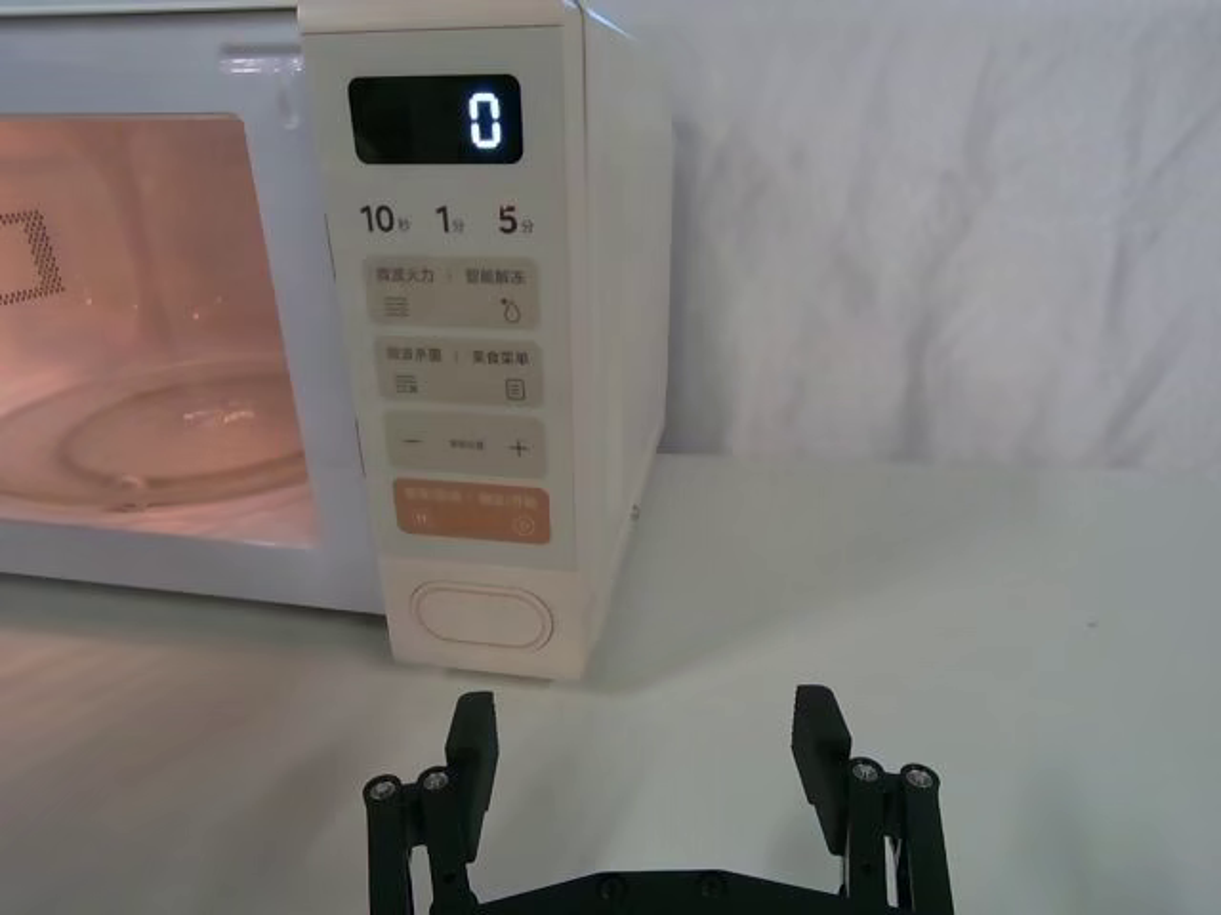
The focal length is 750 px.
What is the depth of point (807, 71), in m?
0.505
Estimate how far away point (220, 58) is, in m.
0.224
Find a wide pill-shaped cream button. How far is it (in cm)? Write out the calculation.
Location: (487, 618)
Edge pixels: (411, 606), (554, 622)
Apparent span = sqrt((554 - 411)^2 + (622 - 606)^2) = 144 px
Actual span: about 5.8 cm
Distance from the camera = focal length * actual span / apparent span = 750 * 5.8 / 144 = 30.2 cm
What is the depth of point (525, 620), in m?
0.292
